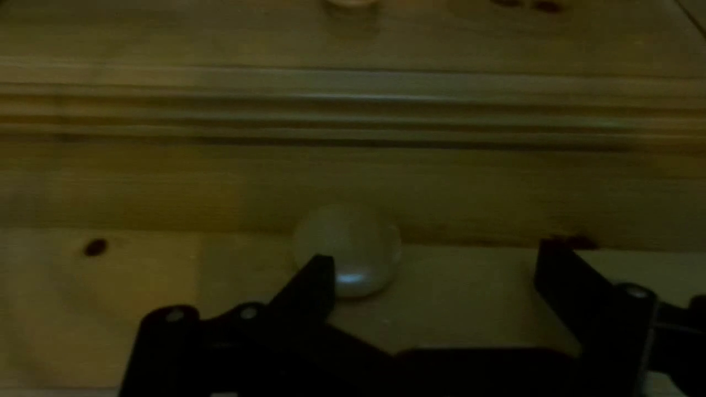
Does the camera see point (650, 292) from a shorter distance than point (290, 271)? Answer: Yes.
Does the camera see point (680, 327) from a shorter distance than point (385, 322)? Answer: Yes.
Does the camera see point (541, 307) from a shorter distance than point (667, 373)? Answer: No.
